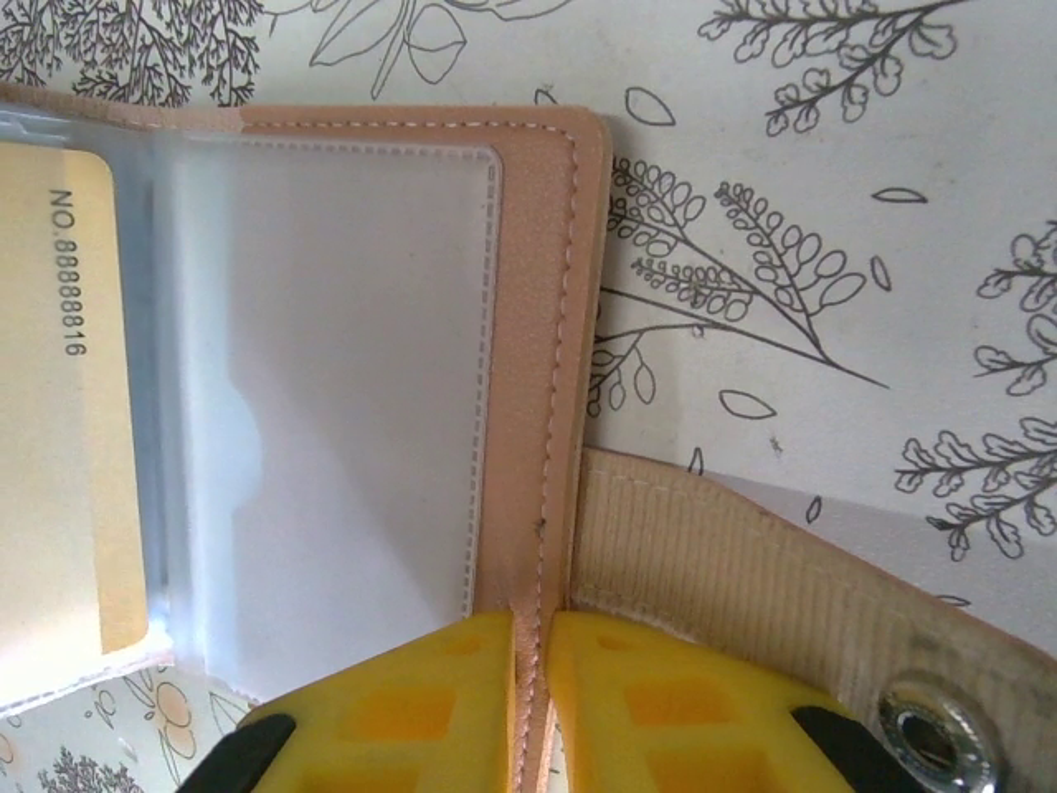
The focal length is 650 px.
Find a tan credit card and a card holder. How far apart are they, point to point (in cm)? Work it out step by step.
Tan credit card: pixel (71, 557), depth ≈ 10.6 cm
Card holder: pixel (360, 288), depth ≈ 9.1 cm
Offset across the image ≈ 6.7 cm
Depth offset = 10.6 − 9.1 = 1.5 cm
Total distance = √(offset across the image² + depth offset²) = √(6.7² + 1.5²) = 6.9 cm
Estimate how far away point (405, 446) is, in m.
0.093
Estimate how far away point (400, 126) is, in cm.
8.6
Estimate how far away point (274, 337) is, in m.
0.099
